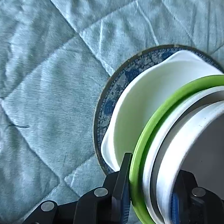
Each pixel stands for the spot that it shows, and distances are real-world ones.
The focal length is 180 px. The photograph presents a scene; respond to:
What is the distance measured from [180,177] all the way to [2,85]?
0.177m

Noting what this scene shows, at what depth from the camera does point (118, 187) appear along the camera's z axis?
83 mm

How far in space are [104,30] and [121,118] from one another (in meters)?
0.091

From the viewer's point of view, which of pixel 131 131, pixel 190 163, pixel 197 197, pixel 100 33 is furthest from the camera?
pixel 100 33

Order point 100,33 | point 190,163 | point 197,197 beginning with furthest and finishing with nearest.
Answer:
point 100,33 → point 190,163 → point 197,197

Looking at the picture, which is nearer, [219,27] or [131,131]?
[131,131]

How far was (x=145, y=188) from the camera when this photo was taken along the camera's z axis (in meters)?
0.091

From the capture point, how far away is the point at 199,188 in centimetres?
7.2

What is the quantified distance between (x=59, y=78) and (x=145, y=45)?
0.303 ft

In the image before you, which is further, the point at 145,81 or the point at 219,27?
the point at 219,27

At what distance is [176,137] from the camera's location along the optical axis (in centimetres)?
8.3

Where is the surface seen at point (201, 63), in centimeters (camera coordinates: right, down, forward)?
(8.0, -4.5, 14.5)

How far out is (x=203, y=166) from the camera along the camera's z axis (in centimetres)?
12.5

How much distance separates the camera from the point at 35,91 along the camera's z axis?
0.165m

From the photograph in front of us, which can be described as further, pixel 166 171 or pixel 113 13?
pixel 113 13

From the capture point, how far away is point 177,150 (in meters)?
0.078

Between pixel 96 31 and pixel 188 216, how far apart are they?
0.172 meters

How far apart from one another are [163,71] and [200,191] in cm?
10.0

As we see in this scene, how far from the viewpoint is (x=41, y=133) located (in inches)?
6.62

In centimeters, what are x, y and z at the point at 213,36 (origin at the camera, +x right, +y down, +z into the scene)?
(12.3, -9.7, 18.5)

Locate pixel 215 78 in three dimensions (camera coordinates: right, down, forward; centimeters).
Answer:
(6.0, -2.0, 9.1)

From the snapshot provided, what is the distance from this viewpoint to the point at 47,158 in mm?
171

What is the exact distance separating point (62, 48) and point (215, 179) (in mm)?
184
